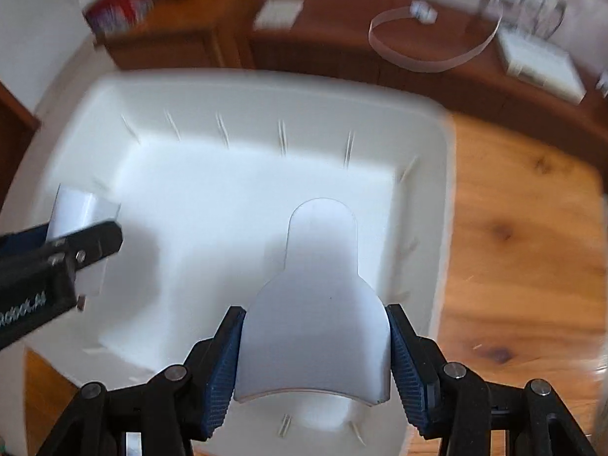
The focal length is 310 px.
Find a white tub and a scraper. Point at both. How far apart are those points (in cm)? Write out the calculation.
White tub: pixel (430, 280), depth ≈ 16.7 cm
Scraper: pixel (317, 310), depth ≈ 9.8 cm
Gap in the image plane ≈ 6.6 cm
Depth gap = 16.7 - 9.8 = 6.9 cm
Distance = sqrt(gap in the image plane^2 + depth gap^2) = sqrt(6.6^2 + 6.9^2) = 9.5 cm
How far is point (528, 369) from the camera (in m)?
0.20
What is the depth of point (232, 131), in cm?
24.9
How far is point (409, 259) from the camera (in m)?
0.22
